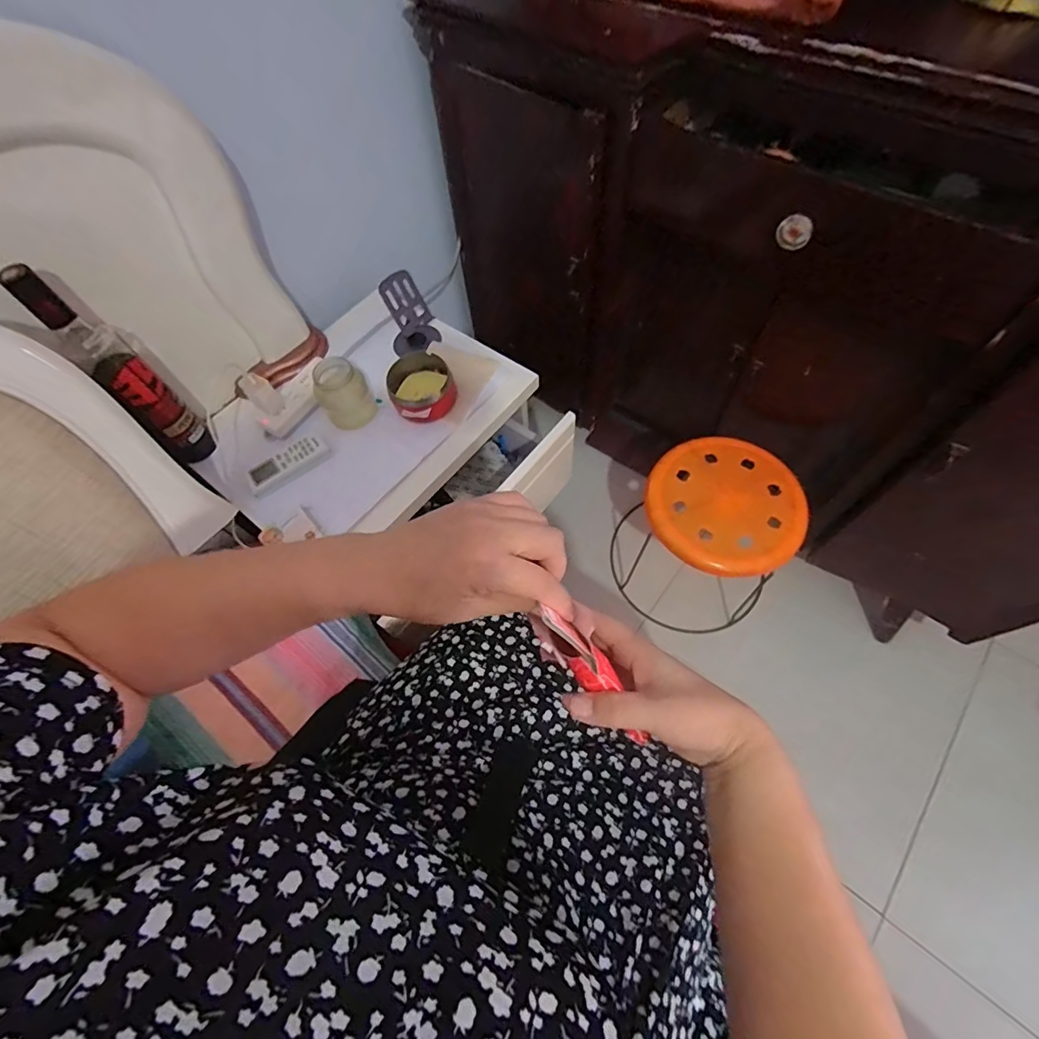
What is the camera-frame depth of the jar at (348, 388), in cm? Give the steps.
Edge pixels: (324, 358), (361, 428)
Real size parallel to the image plane ~ 11.8 cm
Size in pixels = sqrt((361 - 324)**2 + (428 - 358)**2) = 79 px
Focal length ~ 490 px
Distance from the camera = focal length * real size / size in pixels = 490 * 11.8 / 79 = 73.2 cm
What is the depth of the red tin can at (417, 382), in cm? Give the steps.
Edge pixels: (421, 351), (421, 423)
Real size parallel to the image plane ~ 10.9 cm
Size in pixels = 423 - 351 = 72 px
Distance from the camera = focal length * real size / size in pixels = 490 * 10.9 / 72 = 74.2 cm
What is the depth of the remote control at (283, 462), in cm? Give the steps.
Edge pixels: (252, 489), (325, 442)
Real size parallel to the image plane ~ 12.6 cm
Size in pixels = sqrt((325 - 252)**2 + (489 - 442)**2) = 87 px
Distance from the camera = focal length * real size / size in pixels = 490 * 12.6 / 87 = 71.0 cm
